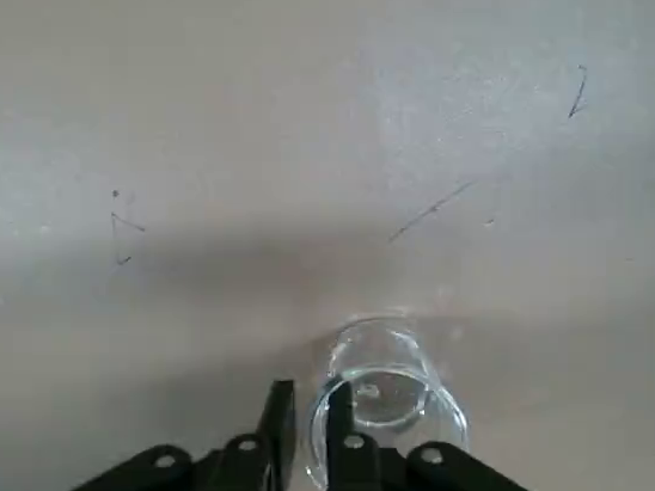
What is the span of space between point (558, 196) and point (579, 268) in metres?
0.03

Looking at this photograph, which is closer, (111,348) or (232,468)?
(232,468)

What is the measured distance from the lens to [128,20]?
0.19 m

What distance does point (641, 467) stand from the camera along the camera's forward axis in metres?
0.20

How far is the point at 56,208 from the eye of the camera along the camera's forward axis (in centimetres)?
19.8

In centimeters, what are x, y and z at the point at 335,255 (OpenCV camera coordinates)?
(0.3, 0.4, 19.3)

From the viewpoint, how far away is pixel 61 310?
0.20 metres

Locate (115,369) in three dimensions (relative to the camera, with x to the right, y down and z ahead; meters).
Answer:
(-0.093, 0.054, 0.205)

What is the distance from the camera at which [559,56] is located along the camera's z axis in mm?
177

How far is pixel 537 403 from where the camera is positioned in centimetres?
19.5

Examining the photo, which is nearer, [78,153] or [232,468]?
[232,468]

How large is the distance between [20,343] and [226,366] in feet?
0.30

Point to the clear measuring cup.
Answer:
(390, 396)

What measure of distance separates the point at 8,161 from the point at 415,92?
17.2cm

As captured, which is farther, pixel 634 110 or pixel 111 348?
pixel 111 348

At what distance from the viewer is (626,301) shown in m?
0.19

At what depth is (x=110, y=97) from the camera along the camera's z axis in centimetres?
19.0

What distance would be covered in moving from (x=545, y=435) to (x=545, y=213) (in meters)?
0.10
